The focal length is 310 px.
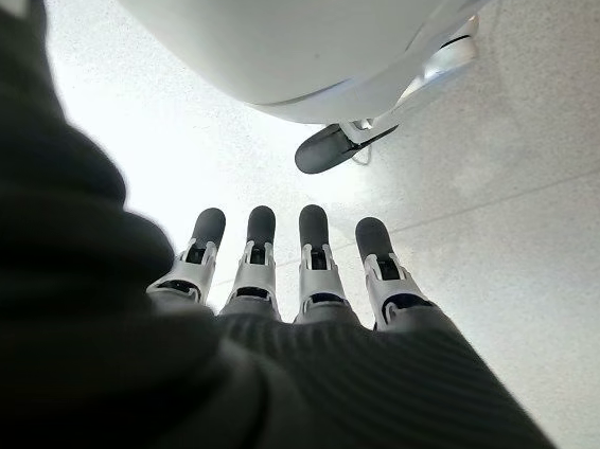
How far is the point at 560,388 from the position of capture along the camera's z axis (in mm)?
583

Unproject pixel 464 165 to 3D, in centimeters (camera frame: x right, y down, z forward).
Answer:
(24.9, -9.1, 51.9)

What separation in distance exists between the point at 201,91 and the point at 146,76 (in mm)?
112

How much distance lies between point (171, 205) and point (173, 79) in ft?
0.78

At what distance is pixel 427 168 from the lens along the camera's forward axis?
1.753ft

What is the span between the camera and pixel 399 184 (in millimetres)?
549

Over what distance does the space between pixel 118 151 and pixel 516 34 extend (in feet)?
2.23

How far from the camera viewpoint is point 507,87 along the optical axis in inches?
18.95

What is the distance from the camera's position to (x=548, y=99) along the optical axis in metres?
0.48

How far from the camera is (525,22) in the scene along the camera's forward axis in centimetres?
45.7

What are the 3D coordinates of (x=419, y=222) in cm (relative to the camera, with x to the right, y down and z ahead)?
(19.7, -0.3, 56.1)

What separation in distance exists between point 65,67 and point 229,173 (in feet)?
1.27

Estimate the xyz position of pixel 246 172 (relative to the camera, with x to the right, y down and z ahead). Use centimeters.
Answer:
(-10.0, -9.8, 57.7)

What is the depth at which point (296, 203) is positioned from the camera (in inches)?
22.82

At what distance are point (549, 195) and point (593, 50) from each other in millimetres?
199

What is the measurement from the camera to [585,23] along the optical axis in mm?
449

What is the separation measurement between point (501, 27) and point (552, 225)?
0.969 feet

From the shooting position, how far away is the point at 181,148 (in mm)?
578
